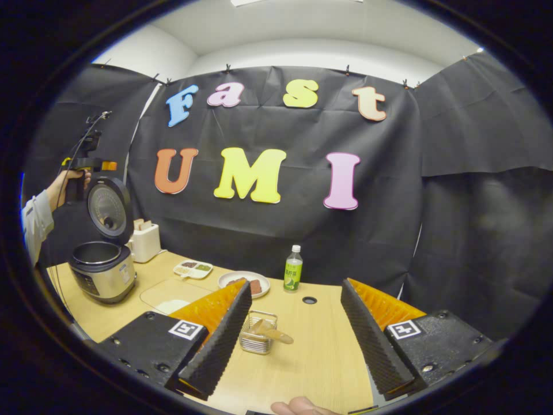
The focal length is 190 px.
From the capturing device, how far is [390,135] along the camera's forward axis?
0.752 m

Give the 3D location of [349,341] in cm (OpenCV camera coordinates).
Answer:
(18.1, 40.3, 33.8)

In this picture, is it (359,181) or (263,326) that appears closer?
(263,326)

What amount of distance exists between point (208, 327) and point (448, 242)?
2.855ft

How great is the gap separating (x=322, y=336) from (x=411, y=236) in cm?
71.6

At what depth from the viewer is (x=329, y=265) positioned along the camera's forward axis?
0.854 metres

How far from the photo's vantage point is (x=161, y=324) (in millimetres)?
58

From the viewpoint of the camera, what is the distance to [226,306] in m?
0.100

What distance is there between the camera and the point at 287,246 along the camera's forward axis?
871 millimetres

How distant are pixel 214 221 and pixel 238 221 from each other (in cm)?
12.9

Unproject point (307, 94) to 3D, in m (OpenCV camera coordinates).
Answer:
(0.151, -0.704, 0.834)

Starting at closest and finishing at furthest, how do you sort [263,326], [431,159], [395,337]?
1. [395,337]
2. [263,326]
3. [431,159]

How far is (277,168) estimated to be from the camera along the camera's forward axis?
0.881 meters

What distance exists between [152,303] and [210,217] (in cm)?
58.6

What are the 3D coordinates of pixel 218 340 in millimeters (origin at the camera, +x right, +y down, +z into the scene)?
(-30, 72, 64)

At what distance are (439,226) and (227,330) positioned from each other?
900 millimetres

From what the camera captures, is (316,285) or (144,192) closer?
(316,285)

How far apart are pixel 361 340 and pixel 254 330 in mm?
353

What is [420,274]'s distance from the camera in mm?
627

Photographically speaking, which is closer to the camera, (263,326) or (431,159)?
(263,326)

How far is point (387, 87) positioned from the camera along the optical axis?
0.755m

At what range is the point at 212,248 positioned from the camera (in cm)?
91.6

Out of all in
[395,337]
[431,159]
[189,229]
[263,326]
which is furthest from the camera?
[189,229]
